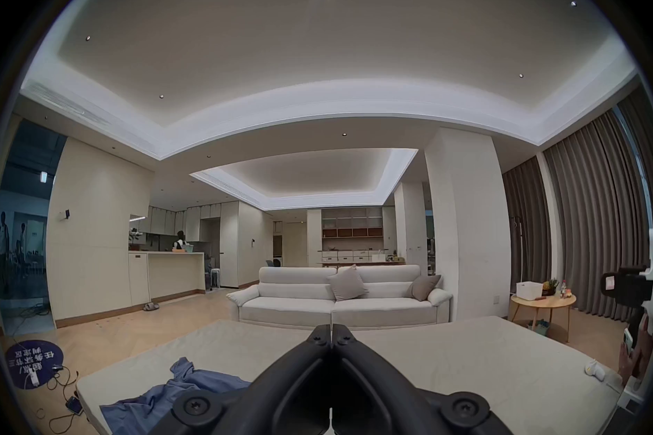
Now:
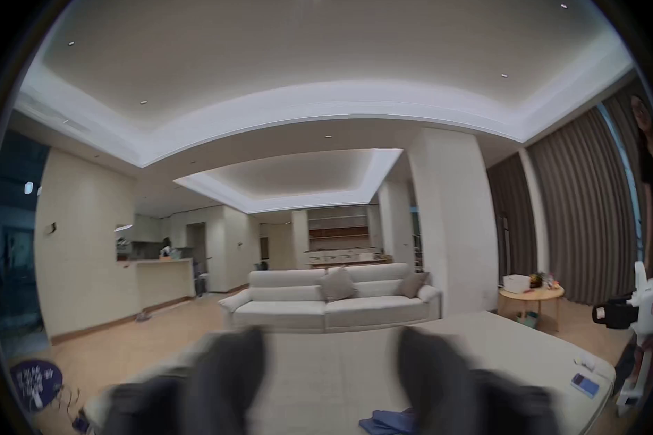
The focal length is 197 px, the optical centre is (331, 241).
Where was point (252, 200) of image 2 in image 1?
[267, 197]
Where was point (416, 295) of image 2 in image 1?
[427, 298]
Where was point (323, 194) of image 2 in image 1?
[338, 194]
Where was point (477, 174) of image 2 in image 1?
[493, 177]
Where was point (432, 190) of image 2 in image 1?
[446, 191]
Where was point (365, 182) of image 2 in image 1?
[381, 183]
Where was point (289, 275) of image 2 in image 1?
[299, 272]
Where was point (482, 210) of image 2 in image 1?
[497, 213]
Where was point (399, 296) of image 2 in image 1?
[409, 298]
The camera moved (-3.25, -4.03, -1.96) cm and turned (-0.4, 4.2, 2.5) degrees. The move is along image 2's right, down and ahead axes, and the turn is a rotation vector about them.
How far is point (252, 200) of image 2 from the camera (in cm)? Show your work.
Match in image 1: (267, 197)
Lens distortion: small
Without the rotation = (267, 197) rotated by (0.4, -4.2, -2.5) degrees = (249, 198)
Parallax in x = 249 - 252 = -3 px, too small to triangulate
Depth by eye: about 571.4 cm
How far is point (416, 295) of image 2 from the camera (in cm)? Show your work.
Match in image 1: (427, 298)
Lens distortion: too large to triangulate
Depth by eye: about 215.0 cm
